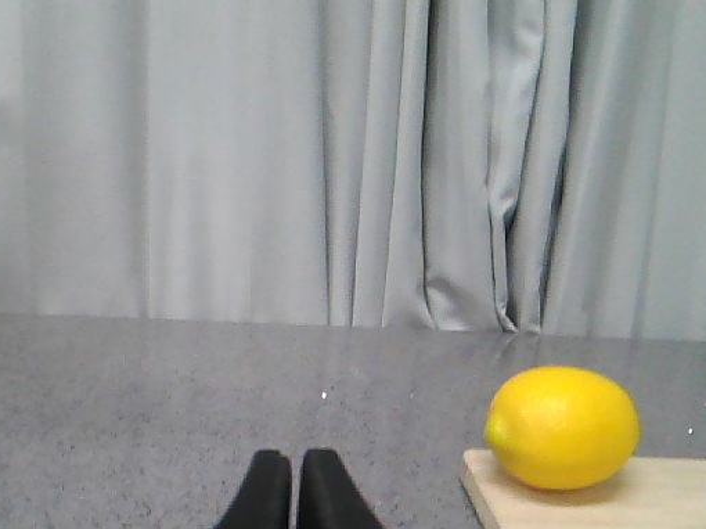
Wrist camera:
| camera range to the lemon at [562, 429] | 35.0 centimetres |
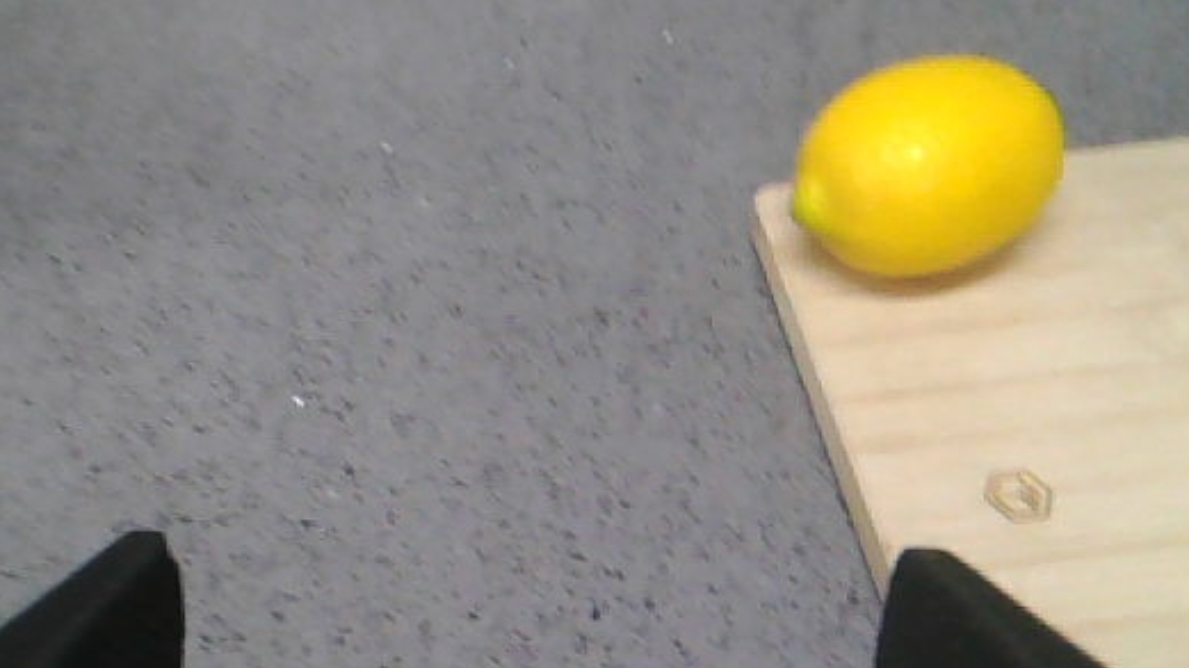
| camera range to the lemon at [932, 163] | 32.2 centimetres |
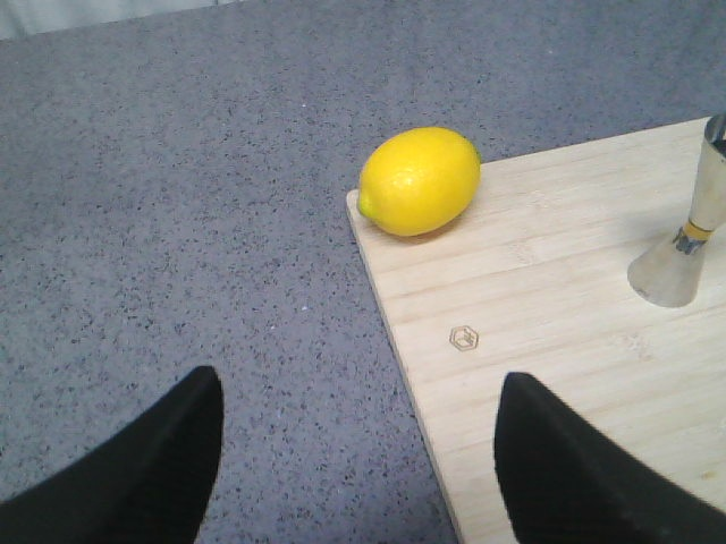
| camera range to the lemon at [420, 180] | 33.7 centimetres |
